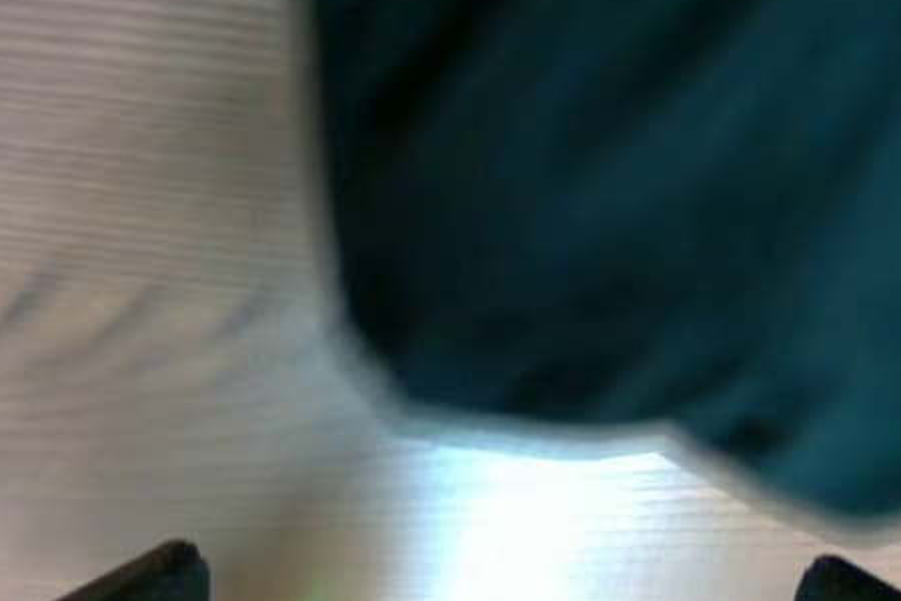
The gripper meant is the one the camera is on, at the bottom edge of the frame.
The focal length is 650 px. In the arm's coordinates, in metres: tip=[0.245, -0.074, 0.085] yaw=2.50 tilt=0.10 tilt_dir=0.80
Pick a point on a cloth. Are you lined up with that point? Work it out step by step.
Cloth: at (737, 209)
Spot straight below the gripper: (509, 285)
Gap right in the image ~ 0.058 m
Gap up in the image ~ 0.023 m
Image right, in the arm's axes = (cos(yaw), sin(yaw)) = (cos(2.50), sin(2.50)) = (-0.801, 0.598)
Image up, in the arm's axes = (-sin(yaw), cos(yaw)) = (-0.598, -0.801)
Move = gap right * image right + gap up * image up = 0.058 * (-0.801, 0.598) + 0.023 * (-0.598, -0.801) = (-0.060, 0.016) m
Goal = tip + move = (0.245, -0.074) + (-0.060, 0.016) = (0.185, -0.058) m
Length of the move = sqrt((-0.060)**2 + 0.016**2) = 0.062 m
Lined up (within 0.02 m)? 0.062 >= 0.02, so no
